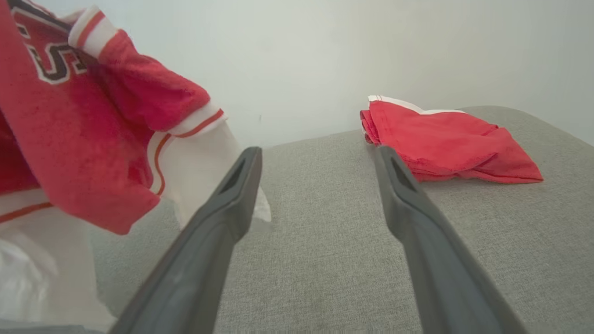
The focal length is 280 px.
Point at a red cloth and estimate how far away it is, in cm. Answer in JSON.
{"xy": [448, 144], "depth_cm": 28.5}
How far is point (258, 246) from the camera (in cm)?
24.9
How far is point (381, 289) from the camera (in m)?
0.199
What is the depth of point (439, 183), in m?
0.285
